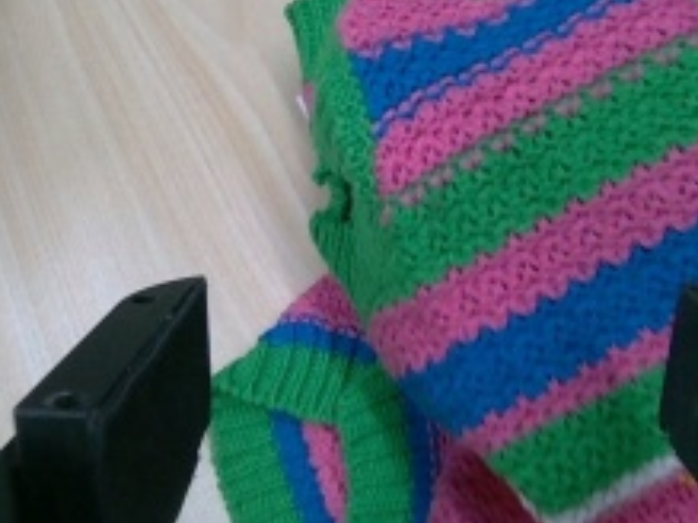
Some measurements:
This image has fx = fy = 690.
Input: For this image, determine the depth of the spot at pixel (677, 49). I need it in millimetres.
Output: approx. 123 millimetres
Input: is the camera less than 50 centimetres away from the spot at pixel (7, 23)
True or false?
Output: true
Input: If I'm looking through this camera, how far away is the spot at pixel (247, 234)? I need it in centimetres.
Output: approx. 19.8 centimetres
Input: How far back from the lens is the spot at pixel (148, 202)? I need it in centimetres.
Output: approx. 20.8 centimetres
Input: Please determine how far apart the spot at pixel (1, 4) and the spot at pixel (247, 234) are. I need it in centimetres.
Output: approx. 13.4 centimetres
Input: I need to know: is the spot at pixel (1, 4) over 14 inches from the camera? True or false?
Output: false
